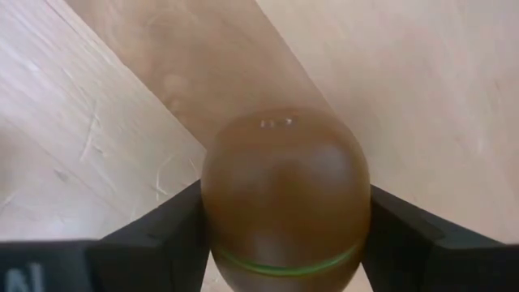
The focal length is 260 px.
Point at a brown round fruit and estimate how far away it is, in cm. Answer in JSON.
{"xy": [285, 177], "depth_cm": 6.9}
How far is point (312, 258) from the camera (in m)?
0.070
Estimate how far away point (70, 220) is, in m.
0.101
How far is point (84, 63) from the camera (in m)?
0.083
